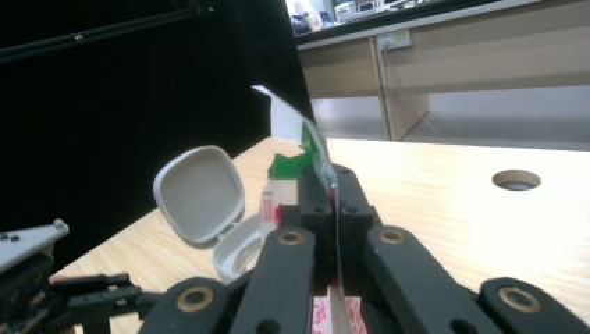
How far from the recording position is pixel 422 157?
19.23 inches

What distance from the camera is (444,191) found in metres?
0.399

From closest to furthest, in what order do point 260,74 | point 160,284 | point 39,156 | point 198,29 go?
point 160,284, point 39,156, point 198,29, point 260,74

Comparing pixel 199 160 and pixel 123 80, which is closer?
pixel 199 160

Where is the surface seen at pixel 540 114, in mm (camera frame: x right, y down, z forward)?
(1519, -323, 1852)

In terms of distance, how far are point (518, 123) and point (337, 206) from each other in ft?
7.371

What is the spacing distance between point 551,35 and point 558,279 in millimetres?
1503

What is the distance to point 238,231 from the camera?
27.4 cm

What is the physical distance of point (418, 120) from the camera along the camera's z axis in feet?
7.185

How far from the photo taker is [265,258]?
0.063 m

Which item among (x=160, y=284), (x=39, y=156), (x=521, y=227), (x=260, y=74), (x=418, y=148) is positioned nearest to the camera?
(x=521, y=227)

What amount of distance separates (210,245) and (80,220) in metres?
1.073

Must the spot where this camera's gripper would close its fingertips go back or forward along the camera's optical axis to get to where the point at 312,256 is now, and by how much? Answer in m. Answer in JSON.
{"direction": "back", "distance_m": 0.048}

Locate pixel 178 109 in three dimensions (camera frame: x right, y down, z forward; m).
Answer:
(-0.497, -0.249, 1.298)

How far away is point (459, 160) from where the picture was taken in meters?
0.453

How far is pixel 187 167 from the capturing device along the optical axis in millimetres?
248

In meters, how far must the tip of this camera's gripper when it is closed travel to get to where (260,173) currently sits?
0.503

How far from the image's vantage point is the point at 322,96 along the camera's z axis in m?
2.241

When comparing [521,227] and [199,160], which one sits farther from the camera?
[521,227]

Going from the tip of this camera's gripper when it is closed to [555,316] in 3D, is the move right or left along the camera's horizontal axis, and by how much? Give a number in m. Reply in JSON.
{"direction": "right", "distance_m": 0.034}

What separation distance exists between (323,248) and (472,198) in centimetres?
36.3

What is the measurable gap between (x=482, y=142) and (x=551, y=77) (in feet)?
1.609

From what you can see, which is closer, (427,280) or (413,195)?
(427,280)

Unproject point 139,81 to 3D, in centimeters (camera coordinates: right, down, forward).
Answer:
(-61.0, -33.8, 118.8)

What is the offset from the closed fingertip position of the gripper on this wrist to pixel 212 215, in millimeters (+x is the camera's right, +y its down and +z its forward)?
(-83, 37, 160)

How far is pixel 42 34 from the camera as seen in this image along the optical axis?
99.2cm

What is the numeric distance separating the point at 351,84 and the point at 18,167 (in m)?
1.728
